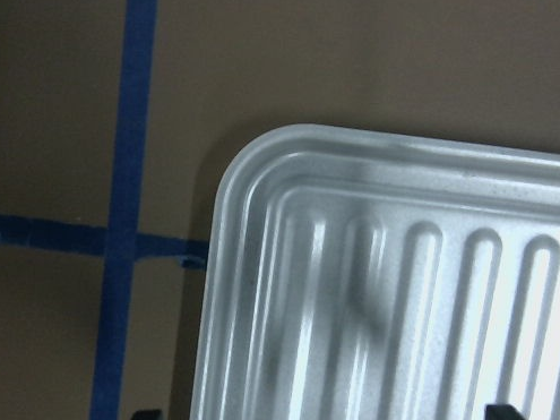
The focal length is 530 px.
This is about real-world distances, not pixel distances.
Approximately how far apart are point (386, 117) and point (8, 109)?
0.409 feet

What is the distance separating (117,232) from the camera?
0.582 ft

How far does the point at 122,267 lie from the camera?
17.8 cm

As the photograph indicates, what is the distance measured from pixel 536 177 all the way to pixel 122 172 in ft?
0.451

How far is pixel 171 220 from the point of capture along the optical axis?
17.7 centimetres

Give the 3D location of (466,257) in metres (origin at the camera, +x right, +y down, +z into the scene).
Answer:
(0.063, 0.016, 0.178)

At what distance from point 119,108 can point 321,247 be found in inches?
3.20

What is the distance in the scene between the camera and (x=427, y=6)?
17.3 centimetres

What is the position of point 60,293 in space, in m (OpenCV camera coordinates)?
(-0.075, 0.029, 0.179)

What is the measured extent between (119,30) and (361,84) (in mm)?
81

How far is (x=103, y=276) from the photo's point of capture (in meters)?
0.178

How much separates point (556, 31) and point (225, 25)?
0.355ft

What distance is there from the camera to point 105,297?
0.179 metres

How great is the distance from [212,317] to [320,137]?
0.067 metres

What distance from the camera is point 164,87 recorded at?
174 millimetres

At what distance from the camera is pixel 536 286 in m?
0.179

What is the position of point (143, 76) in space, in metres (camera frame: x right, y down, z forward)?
(-0.045, -0.044, 0.174)

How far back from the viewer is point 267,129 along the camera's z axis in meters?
0.176
